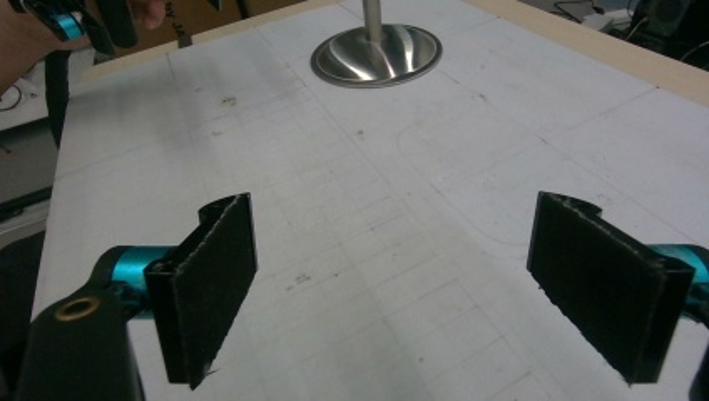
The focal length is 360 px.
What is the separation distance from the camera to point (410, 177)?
0.890ft

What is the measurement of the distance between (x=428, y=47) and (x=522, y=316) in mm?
307

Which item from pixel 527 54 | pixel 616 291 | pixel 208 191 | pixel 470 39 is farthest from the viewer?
pixel 470 39

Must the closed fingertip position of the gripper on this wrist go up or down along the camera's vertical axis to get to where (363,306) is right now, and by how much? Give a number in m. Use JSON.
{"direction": "down", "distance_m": 0.054}

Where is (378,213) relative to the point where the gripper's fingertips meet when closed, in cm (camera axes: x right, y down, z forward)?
(0.8, 0.2, 13.9)

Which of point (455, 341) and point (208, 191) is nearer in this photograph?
point (455, 341)

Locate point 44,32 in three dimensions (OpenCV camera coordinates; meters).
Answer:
(-0.288, -0.156, 0.336)

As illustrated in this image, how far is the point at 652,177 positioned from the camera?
24.4 centimetres

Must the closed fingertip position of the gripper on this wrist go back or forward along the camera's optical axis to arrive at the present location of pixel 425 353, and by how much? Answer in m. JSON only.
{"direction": "forward", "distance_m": 0.073}

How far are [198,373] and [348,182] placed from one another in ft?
0.70

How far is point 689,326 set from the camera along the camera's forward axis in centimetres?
17.9

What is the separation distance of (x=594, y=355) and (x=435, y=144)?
0.18m

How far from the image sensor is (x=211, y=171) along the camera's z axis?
11.96 inches

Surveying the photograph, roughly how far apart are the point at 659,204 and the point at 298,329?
0.24 metres

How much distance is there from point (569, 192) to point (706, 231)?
2.89 inches

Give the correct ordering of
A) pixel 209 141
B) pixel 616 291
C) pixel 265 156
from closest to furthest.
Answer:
pixel 616 291 < pixel 265 156 < pixel 209 141

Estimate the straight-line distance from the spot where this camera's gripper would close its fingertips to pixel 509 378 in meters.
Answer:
0.12

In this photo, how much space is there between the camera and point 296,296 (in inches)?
8.50

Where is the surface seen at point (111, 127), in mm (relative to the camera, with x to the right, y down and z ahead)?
(-249, -74, 370)

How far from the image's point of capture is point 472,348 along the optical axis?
0.603 ft

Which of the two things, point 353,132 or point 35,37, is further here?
point 35,37

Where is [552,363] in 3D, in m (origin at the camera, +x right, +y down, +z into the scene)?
(0.096, 0.079, 0.175)

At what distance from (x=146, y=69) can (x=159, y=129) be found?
15.2 cm

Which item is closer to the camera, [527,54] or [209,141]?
[209,141]

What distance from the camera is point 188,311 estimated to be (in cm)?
6.8

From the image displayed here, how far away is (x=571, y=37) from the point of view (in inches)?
15.96

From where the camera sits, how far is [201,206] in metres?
0.28
